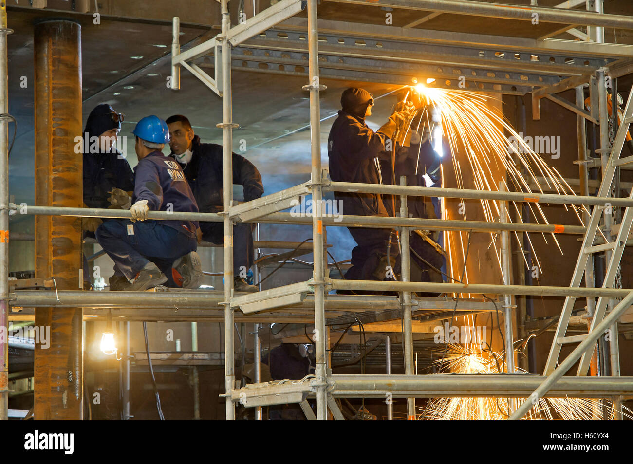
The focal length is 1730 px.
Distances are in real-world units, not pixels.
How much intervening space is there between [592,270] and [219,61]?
11.8ft

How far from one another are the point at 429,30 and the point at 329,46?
713mm

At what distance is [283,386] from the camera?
30.8 ft

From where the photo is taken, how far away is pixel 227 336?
10.2 m

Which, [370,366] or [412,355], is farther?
[370,366]

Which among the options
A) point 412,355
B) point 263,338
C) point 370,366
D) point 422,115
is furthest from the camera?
point 370,366

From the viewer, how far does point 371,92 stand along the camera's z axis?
63.1ft

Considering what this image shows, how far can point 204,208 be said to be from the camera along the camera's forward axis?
50.3 feet

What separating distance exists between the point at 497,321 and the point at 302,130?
27.5 feet

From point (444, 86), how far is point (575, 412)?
363cm

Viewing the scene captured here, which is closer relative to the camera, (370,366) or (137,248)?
(137,248)

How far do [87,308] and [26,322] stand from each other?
462 inches

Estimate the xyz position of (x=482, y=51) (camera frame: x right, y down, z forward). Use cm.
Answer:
(119, -129, 1237)

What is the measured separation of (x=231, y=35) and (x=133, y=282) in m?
2.96

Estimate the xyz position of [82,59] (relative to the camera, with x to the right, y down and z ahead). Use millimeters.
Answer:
(-2126, -1567, 15680)

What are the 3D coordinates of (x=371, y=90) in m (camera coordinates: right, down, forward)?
(0.60, -1.54, 18.81)

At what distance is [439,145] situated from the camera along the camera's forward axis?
17094 mm

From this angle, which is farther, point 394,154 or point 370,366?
point 370,366

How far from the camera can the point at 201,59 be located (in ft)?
40.7

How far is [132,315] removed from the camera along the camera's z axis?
14711 millimetres

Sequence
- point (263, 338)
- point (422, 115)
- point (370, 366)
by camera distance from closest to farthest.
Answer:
point (422, 115) < point (263, 338) < point (370, 366)

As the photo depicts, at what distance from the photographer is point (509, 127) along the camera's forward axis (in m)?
16.1

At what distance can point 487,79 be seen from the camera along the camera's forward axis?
513 inches
